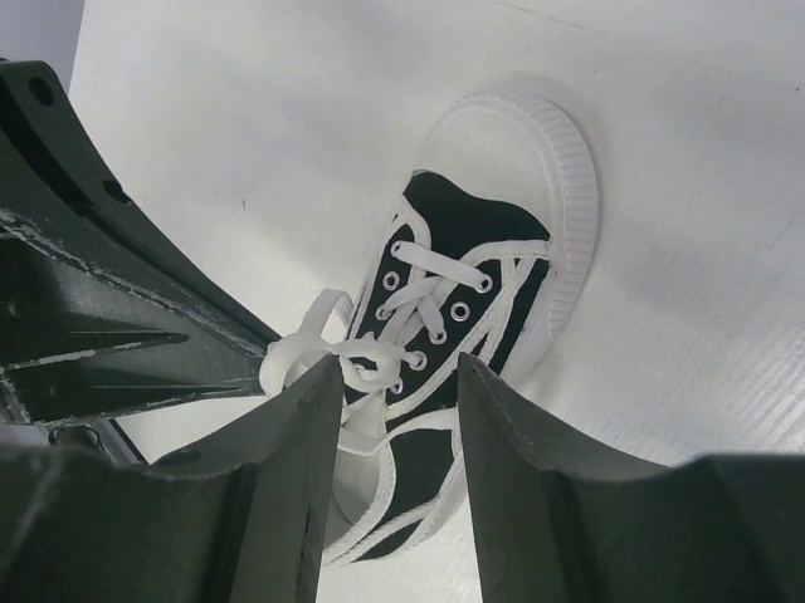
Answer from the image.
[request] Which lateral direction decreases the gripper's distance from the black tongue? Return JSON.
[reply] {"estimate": "right"}
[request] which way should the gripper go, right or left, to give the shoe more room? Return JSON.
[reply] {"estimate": "left"}
